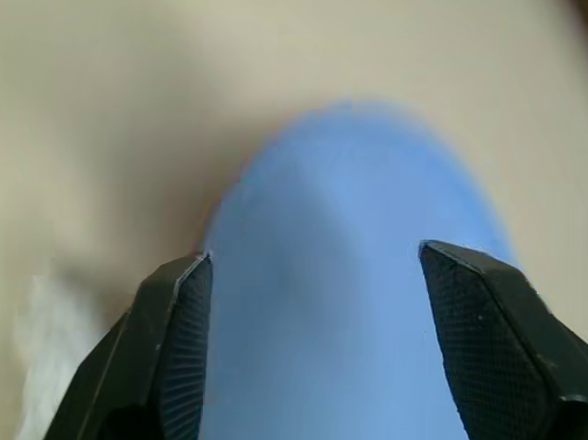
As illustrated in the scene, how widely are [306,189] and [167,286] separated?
0.121 m

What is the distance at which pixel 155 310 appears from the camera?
69 millimetres

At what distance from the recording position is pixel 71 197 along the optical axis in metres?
0.151

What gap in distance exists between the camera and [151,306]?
0.229 feet

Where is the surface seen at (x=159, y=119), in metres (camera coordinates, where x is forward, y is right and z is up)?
(0.179, -0.053, 0.039)

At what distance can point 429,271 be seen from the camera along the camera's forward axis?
10.0 cm

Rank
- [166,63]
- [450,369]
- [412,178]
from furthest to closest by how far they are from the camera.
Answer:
[412,178]
[166,63]
[450,369]

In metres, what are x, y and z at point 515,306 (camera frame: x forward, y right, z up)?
(0.070, 0.033, -0.013)

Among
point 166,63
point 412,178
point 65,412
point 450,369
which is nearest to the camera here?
point 65,412

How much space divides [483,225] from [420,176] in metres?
0.063

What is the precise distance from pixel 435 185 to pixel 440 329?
17.1cm

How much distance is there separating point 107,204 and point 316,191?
83 millimetres

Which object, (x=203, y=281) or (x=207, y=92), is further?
(x=207, y=92)

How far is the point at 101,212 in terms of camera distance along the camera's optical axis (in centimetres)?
15.5

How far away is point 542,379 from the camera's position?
6.0cm

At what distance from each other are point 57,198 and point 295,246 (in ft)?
0.286

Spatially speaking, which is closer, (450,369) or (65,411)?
(65,411)

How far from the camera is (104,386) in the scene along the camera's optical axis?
59 mm

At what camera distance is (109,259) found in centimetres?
15.1

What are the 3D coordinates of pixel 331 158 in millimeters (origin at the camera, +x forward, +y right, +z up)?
(202, 16, 27)

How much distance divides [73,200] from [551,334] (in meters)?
0.142

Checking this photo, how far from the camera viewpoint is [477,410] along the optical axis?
0.248 ft

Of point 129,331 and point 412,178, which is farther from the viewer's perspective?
point 412,178
